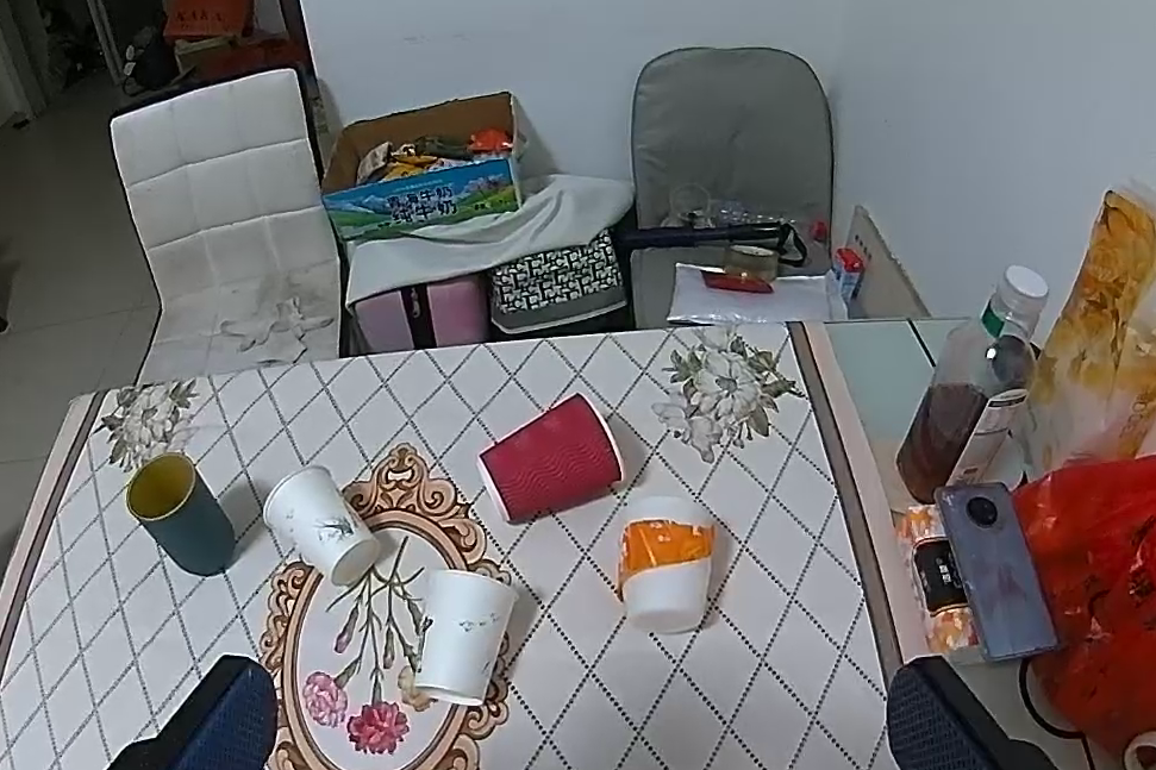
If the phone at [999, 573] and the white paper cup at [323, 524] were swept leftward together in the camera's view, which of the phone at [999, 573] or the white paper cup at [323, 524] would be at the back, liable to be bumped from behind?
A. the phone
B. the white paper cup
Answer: A. the phone
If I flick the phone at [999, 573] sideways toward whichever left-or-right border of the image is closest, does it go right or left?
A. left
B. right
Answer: B. right
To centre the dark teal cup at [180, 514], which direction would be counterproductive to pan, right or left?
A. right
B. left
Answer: A. right
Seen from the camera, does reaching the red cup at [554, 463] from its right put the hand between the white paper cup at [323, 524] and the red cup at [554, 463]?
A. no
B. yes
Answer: A. no
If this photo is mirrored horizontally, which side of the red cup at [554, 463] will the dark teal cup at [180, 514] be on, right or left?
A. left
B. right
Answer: B. right
